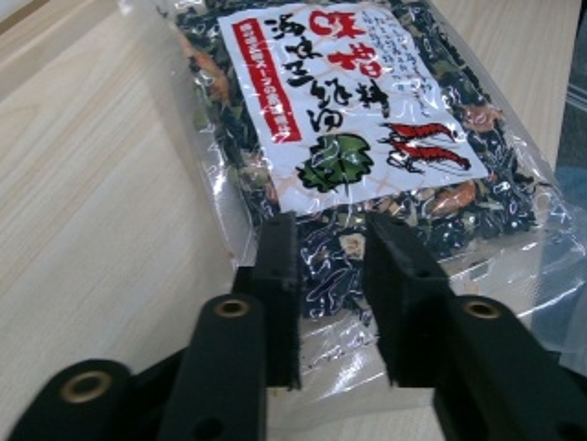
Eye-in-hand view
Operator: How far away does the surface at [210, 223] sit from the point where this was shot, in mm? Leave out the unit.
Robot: 164
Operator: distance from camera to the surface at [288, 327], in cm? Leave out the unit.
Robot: 7.7
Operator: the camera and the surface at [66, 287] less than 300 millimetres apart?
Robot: yes
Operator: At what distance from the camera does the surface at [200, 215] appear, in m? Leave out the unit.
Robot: 0.165
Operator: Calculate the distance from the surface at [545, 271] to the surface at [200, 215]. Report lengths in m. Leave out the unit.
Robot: 0.149
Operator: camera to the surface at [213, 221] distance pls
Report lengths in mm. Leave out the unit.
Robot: 165
